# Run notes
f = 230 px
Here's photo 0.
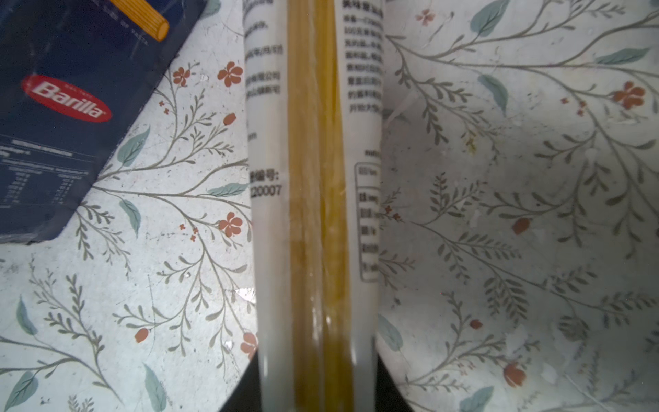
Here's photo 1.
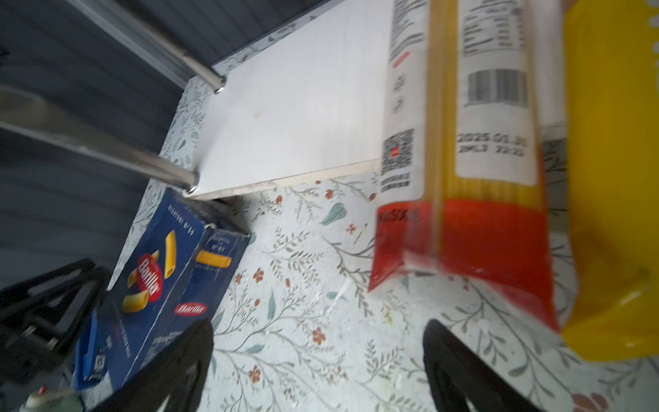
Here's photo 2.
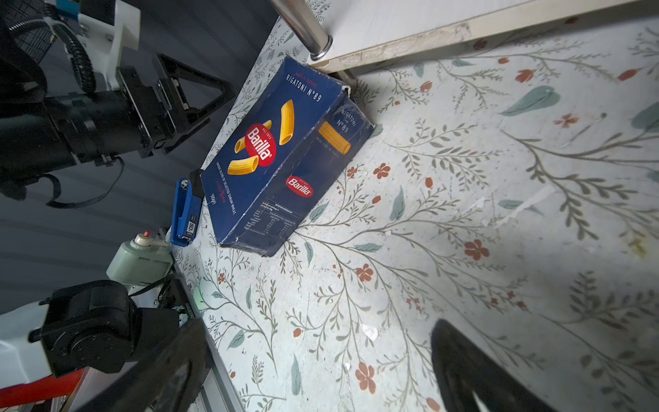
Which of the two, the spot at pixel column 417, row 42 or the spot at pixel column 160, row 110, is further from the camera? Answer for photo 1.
The spot at pixel column 160, row 110
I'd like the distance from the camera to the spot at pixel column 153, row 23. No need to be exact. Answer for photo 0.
138 mm
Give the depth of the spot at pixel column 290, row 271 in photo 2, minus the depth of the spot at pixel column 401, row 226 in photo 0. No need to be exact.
123 mm
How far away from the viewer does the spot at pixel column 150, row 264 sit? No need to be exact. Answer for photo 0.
156 mm
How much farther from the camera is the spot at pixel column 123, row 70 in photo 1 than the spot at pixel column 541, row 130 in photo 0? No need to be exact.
448 mm
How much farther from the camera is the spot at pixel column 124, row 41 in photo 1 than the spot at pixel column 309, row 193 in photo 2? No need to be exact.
327 mm
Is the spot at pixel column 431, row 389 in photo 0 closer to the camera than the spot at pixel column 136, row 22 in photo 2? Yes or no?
Yes
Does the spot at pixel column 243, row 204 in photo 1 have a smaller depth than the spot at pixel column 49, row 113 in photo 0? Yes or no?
No
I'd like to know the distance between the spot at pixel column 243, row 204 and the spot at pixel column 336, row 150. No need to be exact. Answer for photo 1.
200 mm
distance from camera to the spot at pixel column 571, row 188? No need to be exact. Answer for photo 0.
134 mm
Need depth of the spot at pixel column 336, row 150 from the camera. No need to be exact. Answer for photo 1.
198 mm
